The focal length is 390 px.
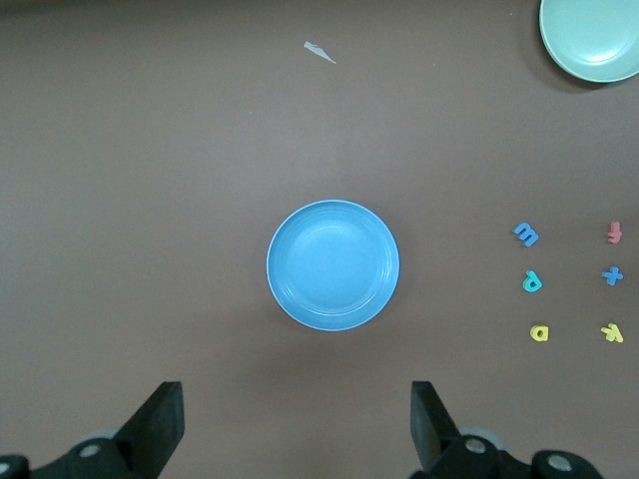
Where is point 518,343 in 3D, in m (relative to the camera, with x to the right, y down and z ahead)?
(0.316, 0.161, 0.620)

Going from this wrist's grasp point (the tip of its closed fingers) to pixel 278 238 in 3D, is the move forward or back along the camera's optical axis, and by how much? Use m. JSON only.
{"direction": "forward", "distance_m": 0.407}

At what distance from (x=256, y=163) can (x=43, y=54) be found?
0.345 meters

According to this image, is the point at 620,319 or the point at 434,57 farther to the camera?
the point at 620,319

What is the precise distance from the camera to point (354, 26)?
1.872ft

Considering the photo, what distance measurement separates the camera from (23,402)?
605 millimetres

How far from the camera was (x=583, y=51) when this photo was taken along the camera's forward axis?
1.883 feet

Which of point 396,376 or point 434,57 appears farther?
point 396,376

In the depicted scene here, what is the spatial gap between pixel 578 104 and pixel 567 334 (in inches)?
14.33

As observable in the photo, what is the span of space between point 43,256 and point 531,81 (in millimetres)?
793

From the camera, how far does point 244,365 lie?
0.610 m

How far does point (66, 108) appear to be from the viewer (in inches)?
22.41

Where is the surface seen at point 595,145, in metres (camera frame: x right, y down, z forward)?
(0.425, -0.154, 0.597)

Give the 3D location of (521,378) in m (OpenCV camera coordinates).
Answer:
(0.324, 0.220, 0.626)

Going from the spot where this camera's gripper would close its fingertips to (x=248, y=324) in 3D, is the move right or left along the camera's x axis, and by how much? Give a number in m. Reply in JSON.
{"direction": "left", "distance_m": 0.106}

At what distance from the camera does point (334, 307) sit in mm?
598

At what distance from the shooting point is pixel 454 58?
57.9 centimetres

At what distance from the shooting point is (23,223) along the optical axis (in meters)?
0.581

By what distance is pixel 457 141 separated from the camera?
59.0cm

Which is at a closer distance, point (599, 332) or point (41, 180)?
point (41, 180)

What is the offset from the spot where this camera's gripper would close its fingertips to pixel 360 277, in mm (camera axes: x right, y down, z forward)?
(69, -10, 431)

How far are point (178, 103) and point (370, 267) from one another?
380 mm

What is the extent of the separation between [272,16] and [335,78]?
129 millimetres

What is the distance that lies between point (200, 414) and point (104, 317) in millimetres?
214

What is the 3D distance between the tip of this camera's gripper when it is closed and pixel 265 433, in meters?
0.524
